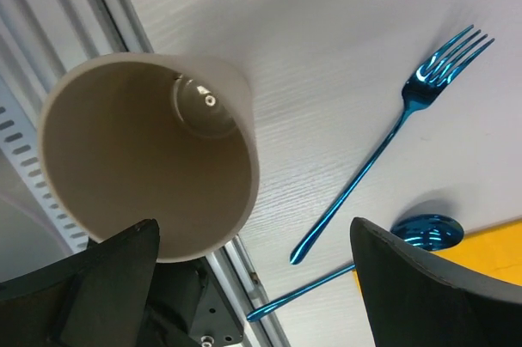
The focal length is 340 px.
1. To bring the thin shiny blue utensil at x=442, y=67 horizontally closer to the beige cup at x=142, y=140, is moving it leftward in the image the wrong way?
no
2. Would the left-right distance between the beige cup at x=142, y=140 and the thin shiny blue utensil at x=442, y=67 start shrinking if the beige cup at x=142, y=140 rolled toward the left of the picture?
no
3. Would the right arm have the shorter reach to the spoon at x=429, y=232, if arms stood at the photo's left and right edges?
yes
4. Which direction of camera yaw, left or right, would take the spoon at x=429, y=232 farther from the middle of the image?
left
